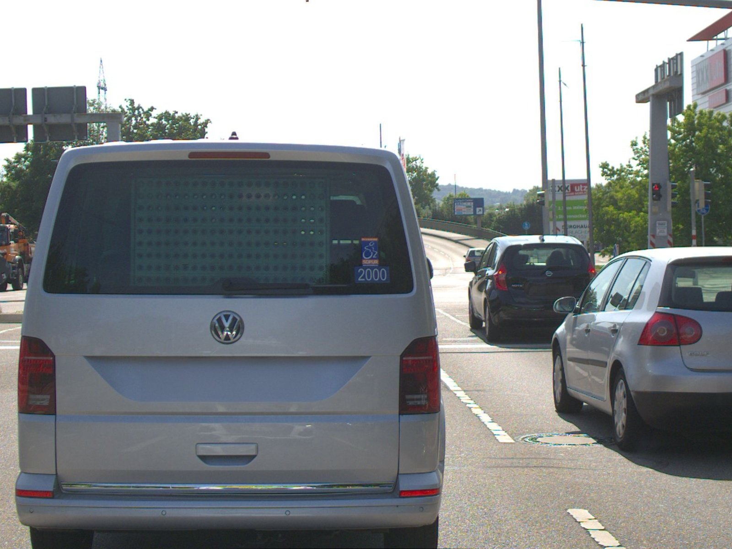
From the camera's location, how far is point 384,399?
627cm

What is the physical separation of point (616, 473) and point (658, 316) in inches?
49.0

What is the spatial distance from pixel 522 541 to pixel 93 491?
256 centimetres

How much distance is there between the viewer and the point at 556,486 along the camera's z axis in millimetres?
9801

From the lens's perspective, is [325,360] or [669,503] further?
[669,503]

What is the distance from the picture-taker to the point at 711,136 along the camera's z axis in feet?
235

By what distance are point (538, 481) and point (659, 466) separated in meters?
1.11

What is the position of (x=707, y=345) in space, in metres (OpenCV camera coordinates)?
(2.28, 0.47, 10.53)

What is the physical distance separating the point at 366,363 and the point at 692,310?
483 centimetres

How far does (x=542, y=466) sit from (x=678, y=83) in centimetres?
3600

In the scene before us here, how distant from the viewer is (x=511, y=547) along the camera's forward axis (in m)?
7.86

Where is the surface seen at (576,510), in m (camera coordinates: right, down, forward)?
(1.19, 1.32, 8.87)

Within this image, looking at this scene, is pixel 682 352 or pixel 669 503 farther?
pixel 682 352

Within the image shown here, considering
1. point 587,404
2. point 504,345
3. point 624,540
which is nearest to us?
point 624,540

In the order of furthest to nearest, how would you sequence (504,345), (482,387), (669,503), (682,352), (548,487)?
1. (504,345)
2. (482,387)
3. (682,352)
4. (548,487)
5. (669,503)

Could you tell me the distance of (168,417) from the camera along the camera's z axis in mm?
6235

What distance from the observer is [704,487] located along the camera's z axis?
9.78 meters

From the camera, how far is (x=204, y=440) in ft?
20.3

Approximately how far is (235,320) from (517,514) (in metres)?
3.09

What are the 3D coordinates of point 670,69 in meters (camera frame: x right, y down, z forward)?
(9.51, -6.37, 49.17)

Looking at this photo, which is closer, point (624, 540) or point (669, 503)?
point (624, 540)

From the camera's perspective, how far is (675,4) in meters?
26.1

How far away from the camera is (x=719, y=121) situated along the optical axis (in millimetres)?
73033
